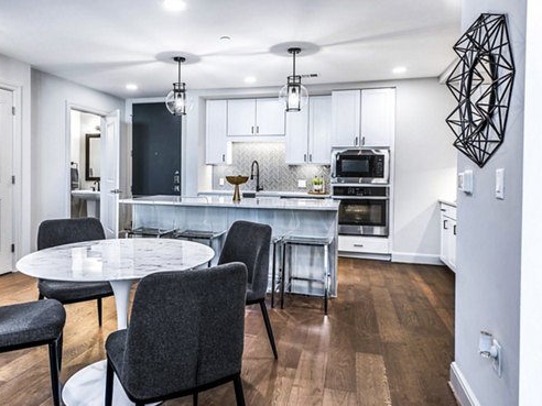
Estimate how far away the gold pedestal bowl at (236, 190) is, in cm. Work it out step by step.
Opposite edges: (237, 175), (237, 203)
True span: about 28.5 cm
Apparent span = 203 - 175 = 28 px
Focal length: about 430 px
Distance from the camera = focal length * true span / apparent span = 430 * 28.5 / 28 = 437.7 cm
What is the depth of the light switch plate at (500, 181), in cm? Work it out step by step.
Opposite edges: (499, 168), (499, 199)
True span: about 11.4 cm
Apparent span = 199 - 168 = 31 px
Distance from the camera = focal length * true span / apparent span = 430 * 11.4 / 31 = 158.1 cm
